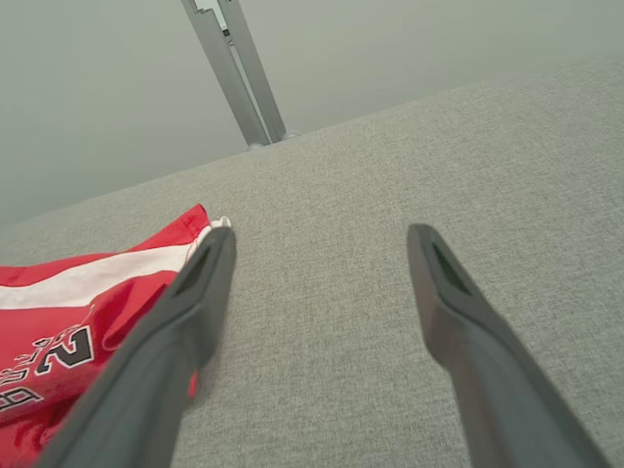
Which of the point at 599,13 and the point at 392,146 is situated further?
the point at 599,13

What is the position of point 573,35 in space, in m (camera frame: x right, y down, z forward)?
(0.413, -0.312, 0.657)

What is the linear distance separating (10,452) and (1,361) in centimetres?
4.5

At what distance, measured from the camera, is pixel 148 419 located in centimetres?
6.5

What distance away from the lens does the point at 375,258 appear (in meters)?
0.264

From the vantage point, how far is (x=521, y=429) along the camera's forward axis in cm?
6.4

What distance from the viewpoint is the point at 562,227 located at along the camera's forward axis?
242 millimetres

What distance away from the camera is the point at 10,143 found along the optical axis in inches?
28.89

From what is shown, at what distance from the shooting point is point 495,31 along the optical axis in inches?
25.69

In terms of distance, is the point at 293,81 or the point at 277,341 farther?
the point at 293,81

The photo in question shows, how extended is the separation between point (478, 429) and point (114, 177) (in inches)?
32.53

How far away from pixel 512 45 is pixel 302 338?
644mm

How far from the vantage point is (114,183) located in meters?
0.794

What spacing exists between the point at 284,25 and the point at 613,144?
50.3 cm

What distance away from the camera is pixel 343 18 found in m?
0.636

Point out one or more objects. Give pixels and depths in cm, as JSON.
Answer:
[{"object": "grey metal post", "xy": [209, 25], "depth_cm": 63.7}]

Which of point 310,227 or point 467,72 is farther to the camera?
point 467,72

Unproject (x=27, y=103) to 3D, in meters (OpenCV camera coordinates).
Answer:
(-0.475, -0.217, 0.694)
